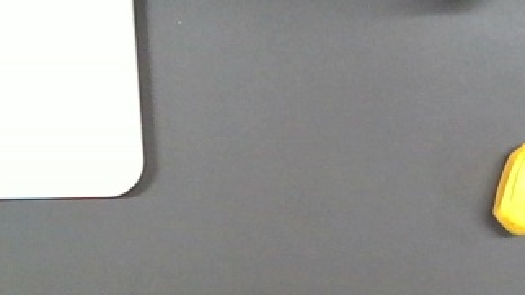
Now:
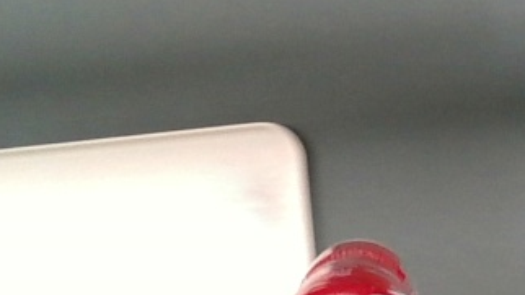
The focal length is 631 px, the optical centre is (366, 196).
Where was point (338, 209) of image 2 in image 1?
out of view
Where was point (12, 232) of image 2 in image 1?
out of view
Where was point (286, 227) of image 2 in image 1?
[111, 7]
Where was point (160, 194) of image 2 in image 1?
out of view
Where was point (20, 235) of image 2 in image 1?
out of view
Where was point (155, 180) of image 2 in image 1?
out of view
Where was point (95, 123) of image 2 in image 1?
out of view
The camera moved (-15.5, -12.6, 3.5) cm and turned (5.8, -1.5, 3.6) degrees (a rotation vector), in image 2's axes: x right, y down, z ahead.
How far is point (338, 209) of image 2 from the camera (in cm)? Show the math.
Same point in image 1: out of view, so can't triangulate
Estimated depth ≈ 55.5 cm
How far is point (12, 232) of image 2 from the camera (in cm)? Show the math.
Same point in image 1: out of view, so can't triangulate
Estimated depth ≈ 57.5 cm
